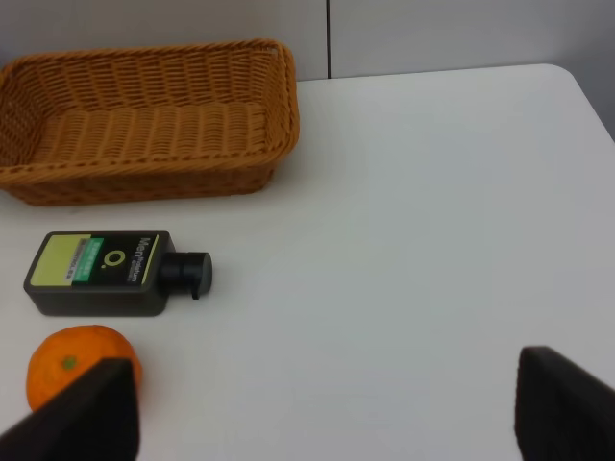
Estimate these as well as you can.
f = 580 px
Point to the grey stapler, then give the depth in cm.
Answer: Can't see any grey stapler.
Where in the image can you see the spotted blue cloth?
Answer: Can't see any spotted blue cloth.
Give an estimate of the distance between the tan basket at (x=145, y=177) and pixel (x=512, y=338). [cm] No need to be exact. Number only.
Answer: 32
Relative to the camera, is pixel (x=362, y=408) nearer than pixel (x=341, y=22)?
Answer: Yes.
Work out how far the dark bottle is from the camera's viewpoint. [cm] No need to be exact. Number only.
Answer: 43
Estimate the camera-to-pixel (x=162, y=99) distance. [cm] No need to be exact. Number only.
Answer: 63
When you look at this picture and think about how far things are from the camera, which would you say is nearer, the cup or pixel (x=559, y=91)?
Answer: Can't see any cup.
